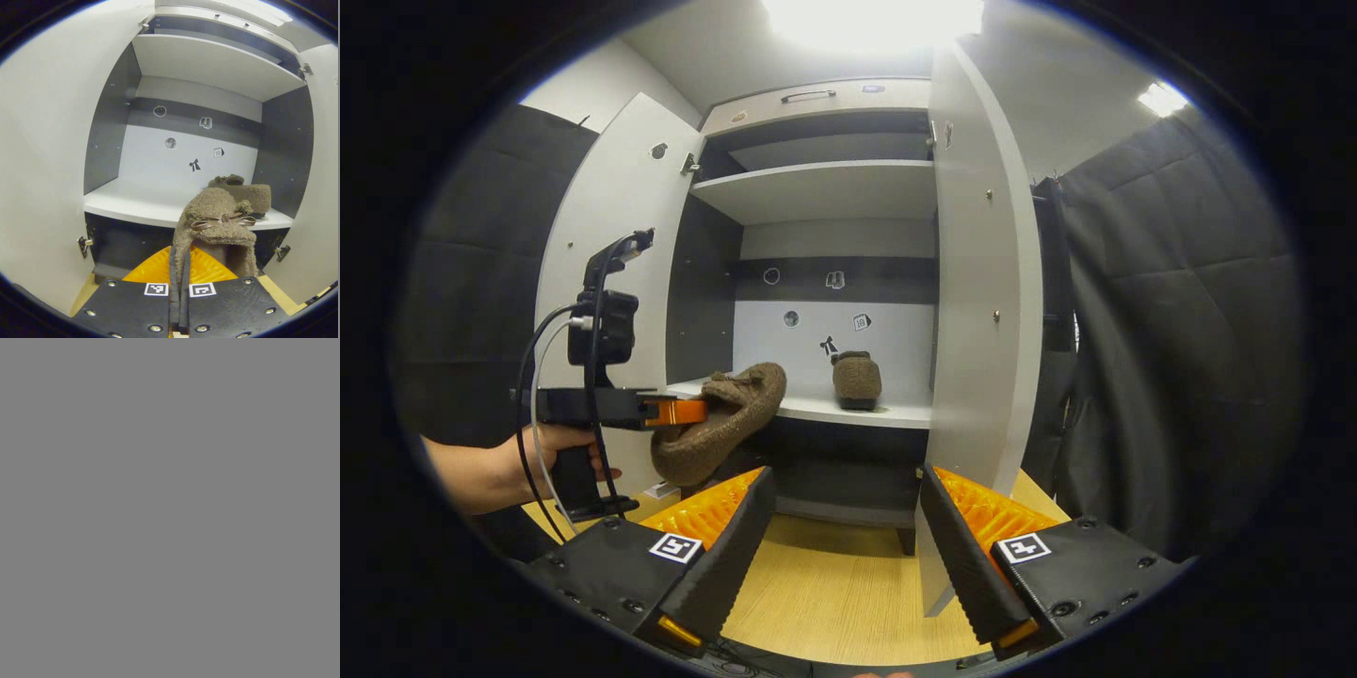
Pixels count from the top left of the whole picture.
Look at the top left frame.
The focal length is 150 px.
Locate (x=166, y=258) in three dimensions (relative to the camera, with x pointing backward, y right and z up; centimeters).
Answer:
(-10.3, -0.3, -8.3)

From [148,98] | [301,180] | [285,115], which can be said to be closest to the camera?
[301,180]

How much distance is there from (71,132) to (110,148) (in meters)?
0.192

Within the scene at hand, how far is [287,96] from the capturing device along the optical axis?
32.1 centimetres

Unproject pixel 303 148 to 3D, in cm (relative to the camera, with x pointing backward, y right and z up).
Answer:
(-26.6, 34.1, 6.1)

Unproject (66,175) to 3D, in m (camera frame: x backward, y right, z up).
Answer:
(-0.186, -0.153, -0.010)

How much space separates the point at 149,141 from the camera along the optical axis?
48.1 centimetres

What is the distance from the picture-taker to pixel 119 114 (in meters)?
0.365

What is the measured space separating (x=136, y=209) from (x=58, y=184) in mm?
157

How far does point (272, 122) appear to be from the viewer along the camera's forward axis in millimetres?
408

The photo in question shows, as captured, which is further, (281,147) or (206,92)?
(206,92)

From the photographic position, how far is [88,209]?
0.245m

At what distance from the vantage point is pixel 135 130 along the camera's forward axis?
0.473 m

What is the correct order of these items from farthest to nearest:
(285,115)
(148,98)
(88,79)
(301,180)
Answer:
(148,98) → (285,115) → (301,180) → (88,79)

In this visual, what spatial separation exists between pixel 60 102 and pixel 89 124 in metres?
0.097

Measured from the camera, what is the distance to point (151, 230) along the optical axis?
1.244ft

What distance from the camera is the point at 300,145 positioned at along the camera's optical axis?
279 millimetres

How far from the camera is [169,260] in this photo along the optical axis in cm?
9.9

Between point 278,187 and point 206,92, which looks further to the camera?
point 206,92

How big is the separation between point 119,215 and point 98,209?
4.3 centimetres

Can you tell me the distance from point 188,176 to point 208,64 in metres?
0.424

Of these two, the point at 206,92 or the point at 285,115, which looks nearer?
the point at 285,115

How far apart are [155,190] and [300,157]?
41.6 cm
